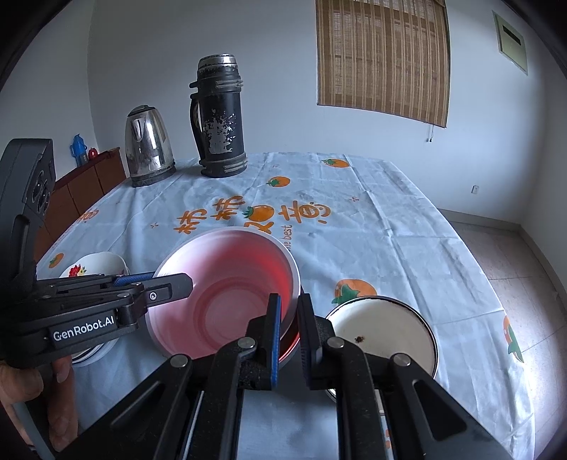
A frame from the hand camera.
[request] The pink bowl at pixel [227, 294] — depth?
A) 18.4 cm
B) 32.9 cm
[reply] A
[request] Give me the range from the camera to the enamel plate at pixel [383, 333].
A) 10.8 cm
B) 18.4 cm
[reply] B
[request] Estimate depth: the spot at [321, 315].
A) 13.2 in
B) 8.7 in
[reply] B
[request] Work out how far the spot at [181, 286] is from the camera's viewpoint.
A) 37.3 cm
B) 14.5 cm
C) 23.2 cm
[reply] B
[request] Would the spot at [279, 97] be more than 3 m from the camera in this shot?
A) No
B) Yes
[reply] A
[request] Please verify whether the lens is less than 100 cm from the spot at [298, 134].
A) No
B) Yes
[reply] A
